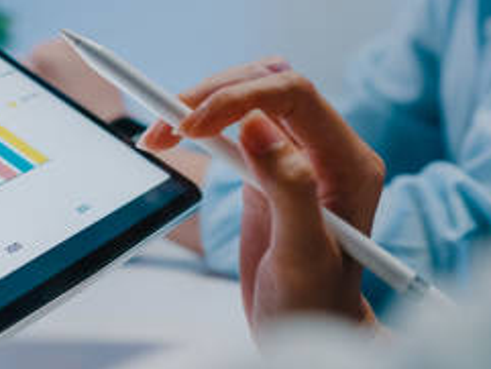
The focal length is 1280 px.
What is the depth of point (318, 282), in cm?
46.9
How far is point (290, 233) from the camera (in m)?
0.459
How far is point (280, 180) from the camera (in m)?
0.443
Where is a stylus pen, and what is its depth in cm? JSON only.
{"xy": [239, 164], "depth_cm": 45.5}
